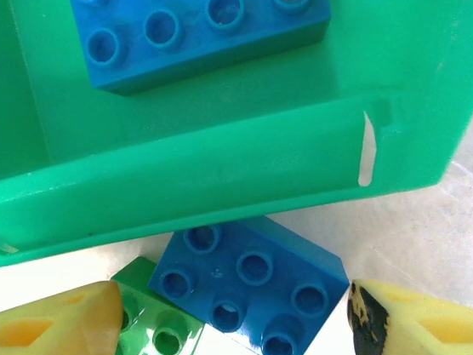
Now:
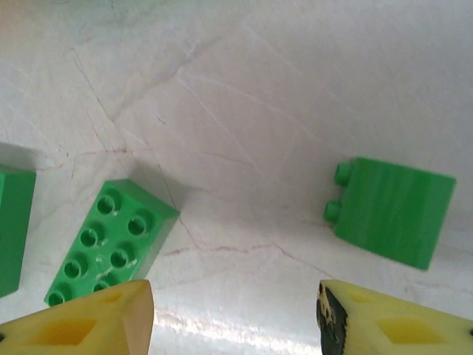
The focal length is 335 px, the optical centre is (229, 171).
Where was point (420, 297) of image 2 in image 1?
out of view
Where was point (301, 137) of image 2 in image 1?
out of view
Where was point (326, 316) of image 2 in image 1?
on the gripper
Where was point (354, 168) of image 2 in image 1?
out of view
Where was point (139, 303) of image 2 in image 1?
on the gripper
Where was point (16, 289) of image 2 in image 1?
out of view
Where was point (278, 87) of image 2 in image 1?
hidden
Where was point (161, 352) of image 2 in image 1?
out of view
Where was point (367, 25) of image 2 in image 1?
out of view
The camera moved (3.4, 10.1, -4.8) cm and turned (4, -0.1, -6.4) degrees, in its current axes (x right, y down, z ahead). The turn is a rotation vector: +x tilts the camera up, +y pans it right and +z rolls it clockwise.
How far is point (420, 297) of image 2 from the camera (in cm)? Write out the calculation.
Same point in image 1: out of view, so can't triangulate
Depth by eye ~ 13.6 cm
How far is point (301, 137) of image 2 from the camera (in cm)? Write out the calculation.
Same point in image 1: out of view, so can't triangulate
Depth by eye ~ 14.4 cm
